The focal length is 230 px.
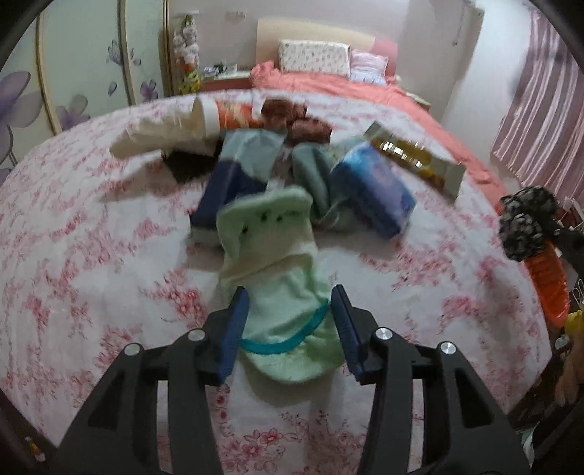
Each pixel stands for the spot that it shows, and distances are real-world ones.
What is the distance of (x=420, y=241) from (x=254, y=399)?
0.179 meters

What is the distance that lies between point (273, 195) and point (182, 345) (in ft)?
0.292

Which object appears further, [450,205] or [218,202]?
[450,205]

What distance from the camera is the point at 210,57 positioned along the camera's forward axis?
1.555 m

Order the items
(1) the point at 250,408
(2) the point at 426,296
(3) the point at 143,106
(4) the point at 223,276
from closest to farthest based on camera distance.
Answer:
(1) the point at 250,408, (4) the point at 223,276, (2) the point at 426,296, (3) the point at 143,106

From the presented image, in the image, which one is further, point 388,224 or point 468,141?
point 468,141

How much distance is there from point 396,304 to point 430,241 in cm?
8.1

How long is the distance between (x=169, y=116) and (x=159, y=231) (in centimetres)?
12.1

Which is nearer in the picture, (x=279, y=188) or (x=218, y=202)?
(x=218, y=202)

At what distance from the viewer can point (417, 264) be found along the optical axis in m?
0.163

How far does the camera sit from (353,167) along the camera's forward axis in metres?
0.156

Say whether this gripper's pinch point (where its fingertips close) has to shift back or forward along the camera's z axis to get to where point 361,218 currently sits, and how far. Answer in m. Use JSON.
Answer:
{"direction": "forward", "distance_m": 0.047}

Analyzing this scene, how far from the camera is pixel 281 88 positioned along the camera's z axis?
1.221 m

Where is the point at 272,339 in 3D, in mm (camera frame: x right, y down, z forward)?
(-10, 51, 106)

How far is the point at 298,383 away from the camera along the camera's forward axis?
0.344 feet

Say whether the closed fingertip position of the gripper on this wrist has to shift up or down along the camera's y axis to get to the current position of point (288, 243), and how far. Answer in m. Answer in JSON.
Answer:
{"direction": "up", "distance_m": 0.031}

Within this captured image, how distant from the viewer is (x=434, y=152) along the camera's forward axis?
0.311m

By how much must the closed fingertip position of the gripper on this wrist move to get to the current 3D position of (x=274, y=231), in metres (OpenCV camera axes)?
(-0.010, -0.038, 0.001)

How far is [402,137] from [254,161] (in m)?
0.289

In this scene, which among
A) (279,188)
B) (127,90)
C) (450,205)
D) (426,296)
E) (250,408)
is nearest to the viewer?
(250,408)

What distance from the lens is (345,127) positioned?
305mm

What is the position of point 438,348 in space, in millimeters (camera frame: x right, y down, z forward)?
(55, 41, 64)

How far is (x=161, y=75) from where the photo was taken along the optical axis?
1421 millimetres

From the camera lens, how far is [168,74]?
1.513m

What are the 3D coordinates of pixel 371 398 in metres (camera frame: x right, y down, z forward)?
(0.046, 0.093, 0.101)

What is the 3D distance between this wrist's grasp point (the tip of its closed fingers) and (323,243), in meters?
0.053

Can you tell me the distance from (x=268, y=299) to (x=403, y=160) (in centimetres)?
24.1
